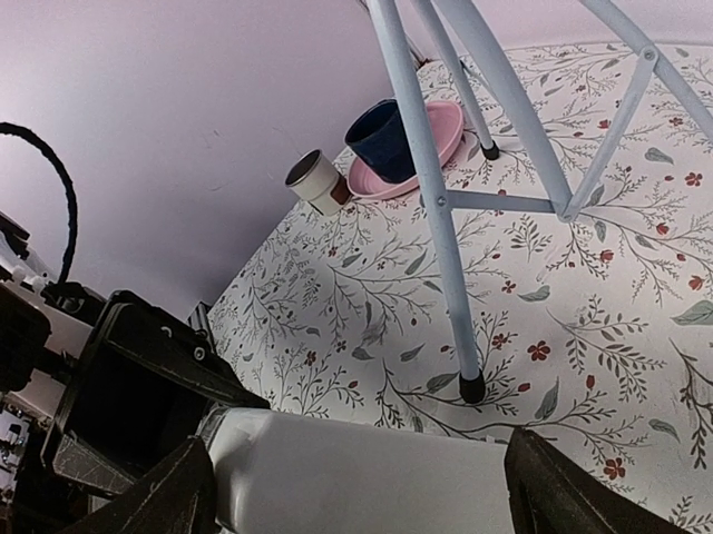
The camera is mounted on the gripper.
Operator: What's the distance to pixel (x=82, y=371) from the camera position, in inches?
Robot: Roughly 5.1 inches.
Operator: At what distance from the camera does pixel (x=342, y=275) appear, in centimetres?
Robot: Pixel (x=342, y=275) sits about 45.0 centimetres away.
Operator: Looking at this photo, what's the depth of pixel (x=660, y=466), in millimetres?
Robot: Somewhere near 146 millimetres.
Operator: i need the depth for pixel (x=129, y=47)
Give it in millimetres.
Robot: Pixel (x=129, y=47) sits about 535 millimetres away.
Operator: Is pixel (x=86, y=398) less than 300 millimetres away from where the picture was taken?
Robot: Yes
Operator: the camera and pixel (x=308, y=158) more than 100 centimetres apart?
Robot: No
